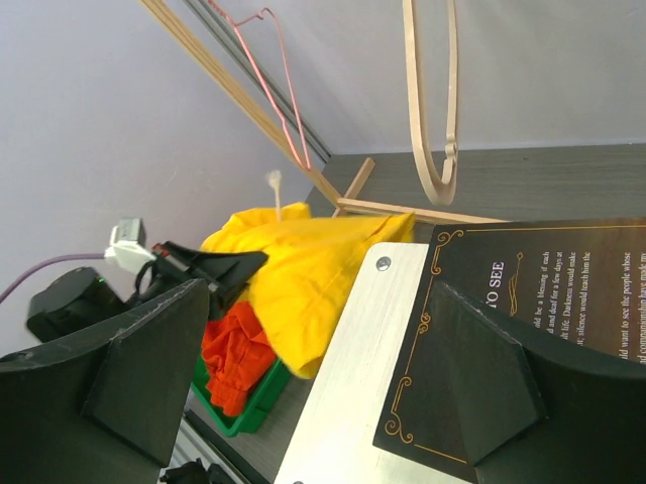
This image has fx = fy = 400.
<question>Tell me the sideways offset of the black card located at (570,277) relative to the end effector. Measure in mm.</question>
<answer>Approximately 130 mm right.</answer>
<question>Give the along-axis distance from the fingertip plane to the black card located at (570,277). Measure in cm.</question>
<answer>Estimated 3.4 cm.</answer>
